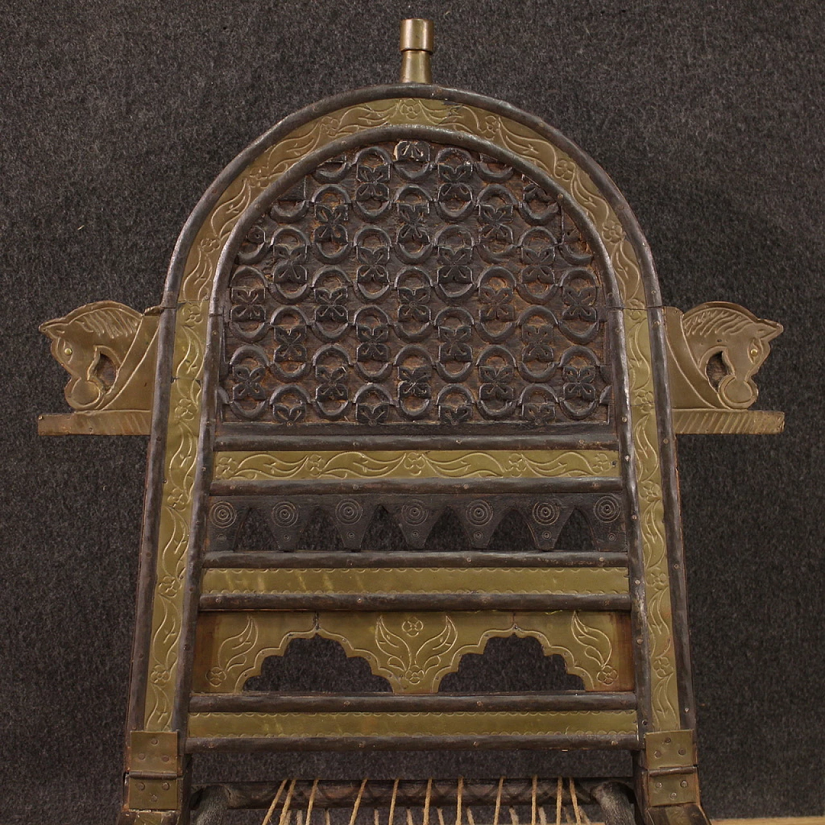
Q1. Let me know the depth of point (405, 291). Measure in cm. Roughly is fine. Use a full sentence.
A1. Looking through the camera, point (405, 291) is about 114 centimeters away.

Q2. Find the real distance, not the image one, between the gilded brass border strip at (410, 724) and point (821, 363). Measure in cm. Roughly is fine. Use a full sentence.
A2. The gilded brass border strip at (410, 724) and point (821, 363) sit about 62 centimeters from each other.

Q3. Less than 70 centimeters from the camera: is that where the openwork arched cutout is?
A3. no

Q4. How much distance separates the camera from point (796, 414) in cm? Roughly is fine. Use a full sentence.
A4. Looking through the camera, point (796, 414) is about 141 centimeters away.

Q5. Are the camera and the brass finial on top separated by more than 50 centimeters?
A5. yes

